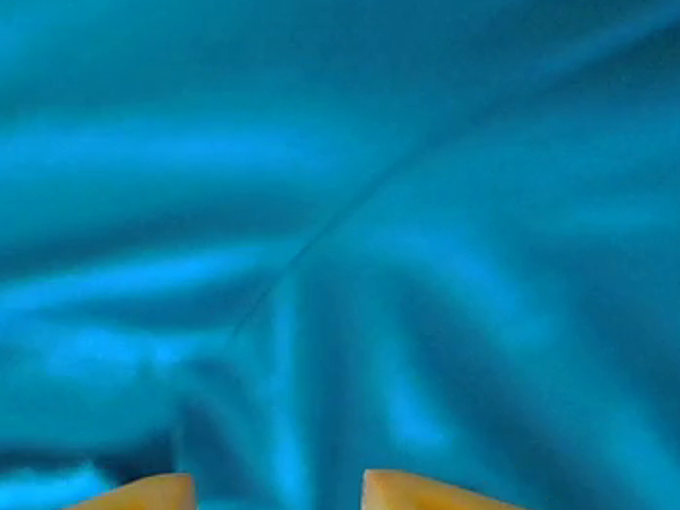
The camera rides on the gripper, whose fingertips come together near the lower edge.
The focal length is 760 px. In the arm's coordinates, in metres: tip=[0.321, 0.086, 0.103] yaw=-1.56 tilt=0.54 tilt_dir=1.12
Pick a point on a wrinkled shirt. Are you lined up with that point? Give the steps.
Wrinkled shirt: pixel (324, 143)
Spot straight below the gripper: (462, 306)
Error right in the image ≈ -0.032 m
Error up in the image ≈ 0.035 m
Image right, in the arm's axes = (cos(yaw), sin(yaw)) = (cos(-1.56), sin(-1.56)) = (0.011, -1.000)
Image up, in the arm's axes = (-sin(yaw), cos(yaw)) = (1.000, 0.011)
Move = error right × image right + error up × image up = -0.032 × (0.011, -1.000) + 0.035 × (1.000, 0.011) = (0.035, 0.032) m
New position = tip + move = (0.321, 0.086) + (0.035, 0.032) = (0.356, 0.118) m
Length of the move = √(0.035² + 0.032²) = 0.047 m
Lined up (within 0.02 m)? 0.047 ≥ 0.02, so no
